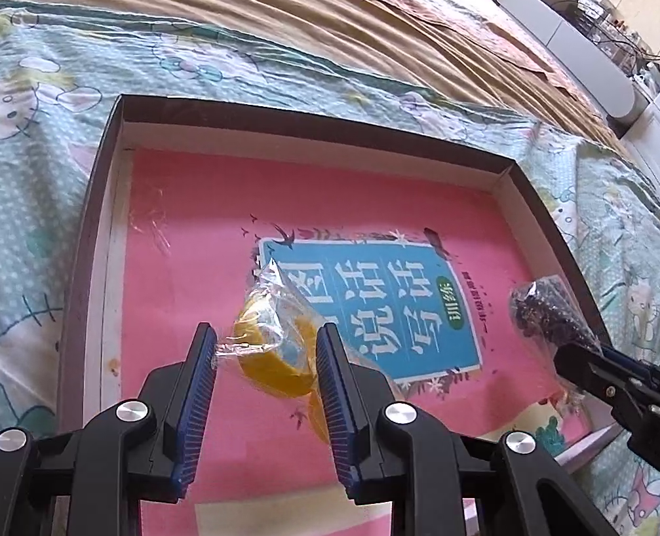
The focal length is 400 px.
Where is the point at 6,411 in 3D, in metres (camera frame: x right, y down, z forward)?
(-0.120, 0.059, 0.111)

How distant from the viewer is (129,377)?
0.470ft

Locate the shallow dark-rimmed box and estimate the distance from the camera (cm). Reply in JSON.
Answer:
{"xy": [537, 206], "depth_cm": 28.9}

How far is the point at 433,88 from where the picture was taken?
1.374ft

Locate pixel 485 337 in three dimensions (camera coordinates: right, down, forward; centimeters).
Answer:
(9.6, 4.3, 23.2)

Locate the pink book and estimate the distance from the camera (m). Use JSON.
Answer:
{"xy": [200, 229], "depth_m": 0.195}

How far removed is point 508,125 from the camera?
16.89 inches

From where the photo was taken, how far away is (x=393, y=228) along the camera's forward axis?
9.88 inches

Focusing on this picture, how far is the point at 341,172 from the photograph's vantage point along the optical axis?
0.26 metres

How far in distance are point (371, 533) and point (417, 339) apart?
0.10 meters

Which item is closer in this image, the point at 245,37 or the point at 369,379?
the point at 369,379

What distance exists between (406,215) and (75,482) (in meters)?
0.24

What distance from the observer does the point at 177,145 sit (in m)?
0.21

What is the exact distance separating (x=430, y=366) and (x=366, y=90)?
0.25m

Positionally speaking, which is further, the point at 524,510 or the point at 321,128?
the point at 321,128

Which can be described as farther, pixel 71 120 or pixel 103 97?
pixel 103 97

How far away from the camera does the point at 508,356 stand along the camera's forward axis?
0.761 feet

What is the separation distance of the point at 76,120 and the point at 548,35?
207.9 cm

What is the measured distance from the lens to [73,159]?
182 mm
